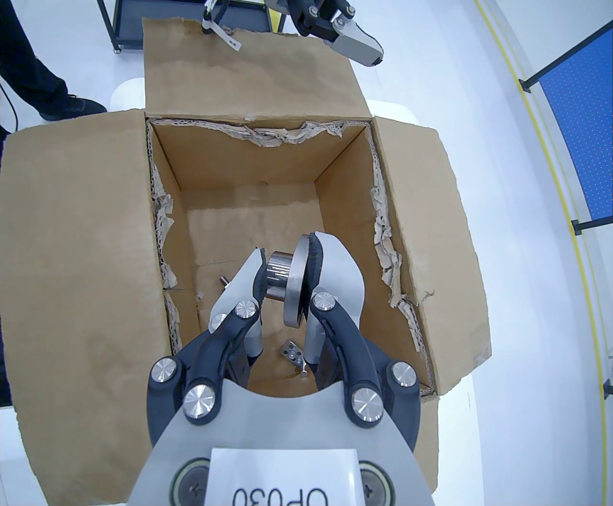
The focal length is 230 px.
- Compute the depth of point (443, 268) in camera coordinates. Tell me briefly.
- About 0.250 m from the camera.
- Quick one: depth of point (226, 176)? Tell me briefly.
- Point (226, 176) sits about 0.328 m away.
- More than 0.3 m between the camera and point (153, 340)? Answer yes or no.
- no
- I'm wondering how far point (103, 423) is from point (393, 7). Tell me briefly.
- Close to 2.610 m.
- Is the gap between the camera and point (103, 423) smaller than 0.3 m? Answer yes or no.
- yes
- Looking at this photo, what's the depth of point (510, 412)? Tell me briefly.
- Approximately 1.225 m.
